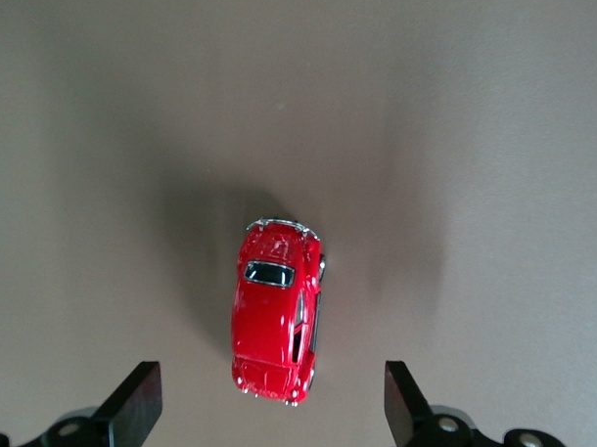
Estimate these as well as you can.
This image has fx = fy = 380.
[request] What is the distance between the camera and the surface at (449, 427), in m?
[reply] 0.101
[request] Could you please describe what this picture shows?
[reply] A small red toy car sits on a plain grey surface, with the two dark jaws of a gripper visible at the bottom edge.
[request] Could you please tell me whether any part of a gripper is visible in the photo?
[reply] Yes, it is.
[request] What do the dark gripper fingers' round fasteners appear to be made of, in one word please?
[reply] Metal
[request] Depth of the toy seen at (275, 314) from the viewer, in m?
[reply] 0.191
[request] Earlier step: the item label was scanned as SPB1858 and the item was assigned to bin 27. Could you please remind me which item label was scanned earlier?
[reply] It was SPB1858.
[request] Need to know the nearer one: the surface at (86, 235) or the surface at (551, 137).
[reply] surface at (551, 137)
